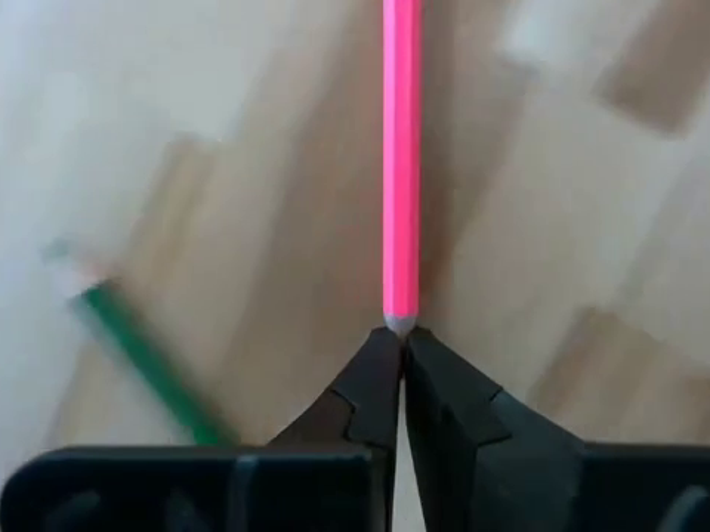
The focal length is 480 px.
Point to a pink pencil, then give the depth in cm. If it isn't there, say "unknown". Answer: 401,148, 10 centimetres
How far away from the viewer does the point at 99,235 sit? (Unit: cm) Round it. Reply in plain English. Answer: Looking through the camera, the point at 99,235 is about 11 centimetres away.
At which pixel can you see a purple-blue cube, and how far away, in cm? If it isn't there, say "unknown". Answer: unknown
